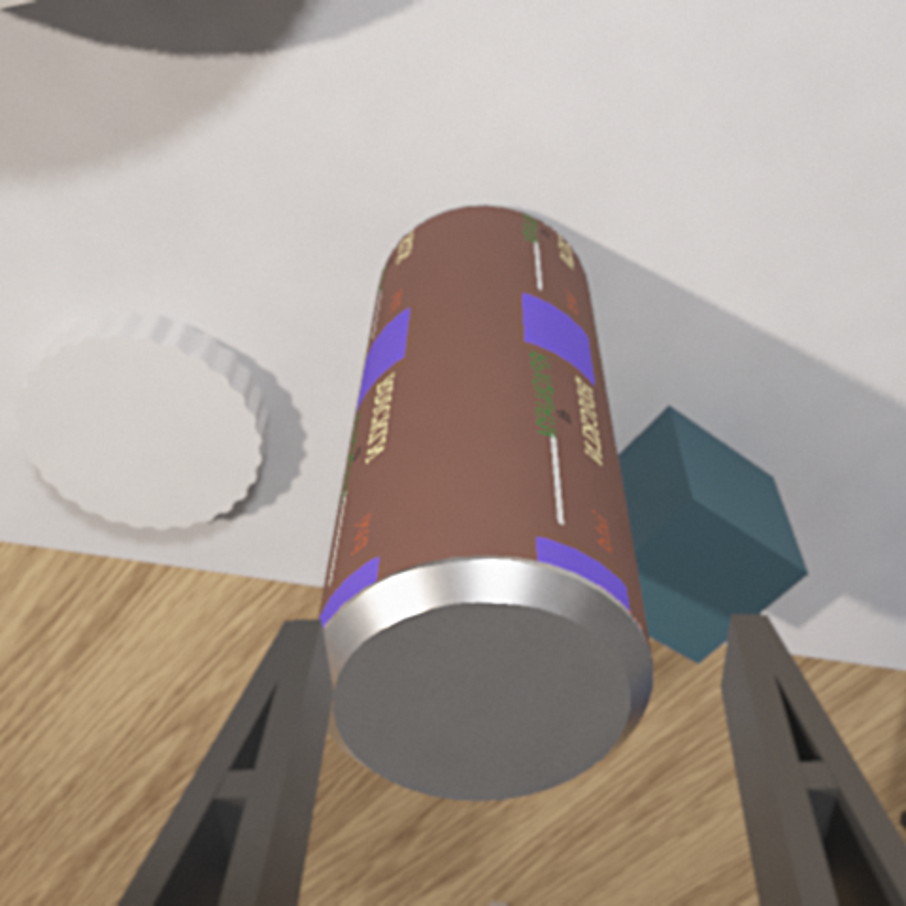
Question: How far is it, along the gripper's heading, from the fingertips to the cap? Report lengths in cm.
Answer: 14.9 centimetres.

Question: Is the can less than 2 centimetres away from the gripper tips or not?
Answer: No.

Question: Would lining up on the cube mean heading right?
Answer: Yes.

Question: From the tips of the fingers, how far forward along the approach axis is the cube? Report lengths in cm.
Answer: 12.2 centimetres.

